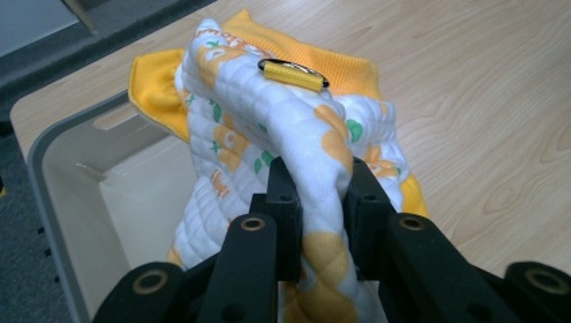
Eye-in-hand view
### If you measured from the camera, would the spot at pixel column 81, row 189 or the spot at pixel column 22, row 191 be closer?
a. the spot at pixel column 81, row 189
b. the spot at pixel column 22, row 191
a.

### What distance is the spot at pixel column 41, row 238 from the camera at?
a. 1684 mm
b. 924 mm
b.

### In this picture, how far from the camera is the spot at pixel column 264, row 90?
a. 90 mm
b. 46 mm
a.

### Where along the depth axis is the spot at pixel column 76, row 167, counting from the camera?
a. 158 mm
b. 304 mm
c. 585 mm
b.

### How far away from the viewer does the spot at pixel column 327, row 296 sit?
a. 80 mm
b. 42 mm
a.

